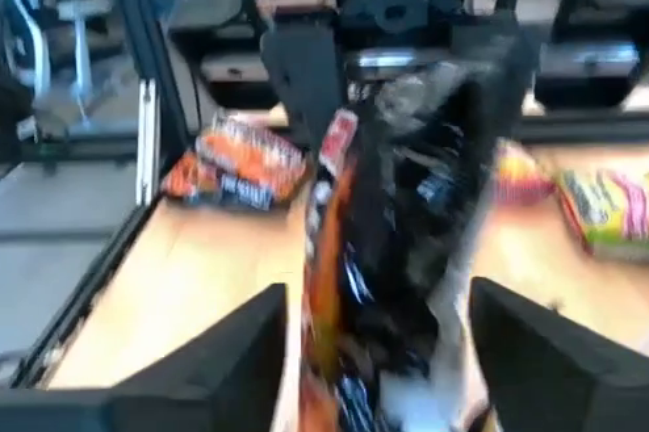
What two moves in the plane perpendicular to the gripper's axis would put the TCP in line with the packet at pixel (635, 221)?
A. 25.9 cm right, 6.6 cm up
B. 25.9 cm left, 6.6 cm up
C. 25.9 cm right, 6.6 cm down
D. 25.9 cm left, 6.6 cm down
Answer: C
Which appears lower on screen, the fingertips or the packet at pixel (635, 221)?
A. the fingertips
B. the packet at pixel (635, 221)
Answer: A
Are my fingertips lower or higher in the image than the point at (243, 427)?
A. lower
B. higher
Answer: B
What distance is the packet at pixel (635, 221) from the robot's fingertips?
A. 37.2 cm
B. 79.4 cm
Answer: A
